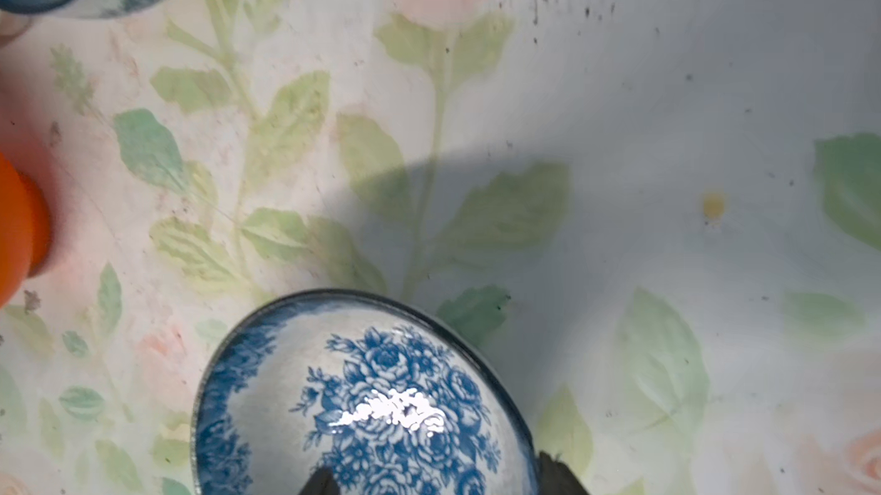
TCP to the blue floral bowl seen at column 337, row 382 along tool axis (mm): 69
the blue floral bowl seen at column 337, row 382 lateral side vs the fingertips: left
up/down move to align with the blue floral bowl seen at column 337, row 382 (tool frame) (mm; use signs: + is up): -39
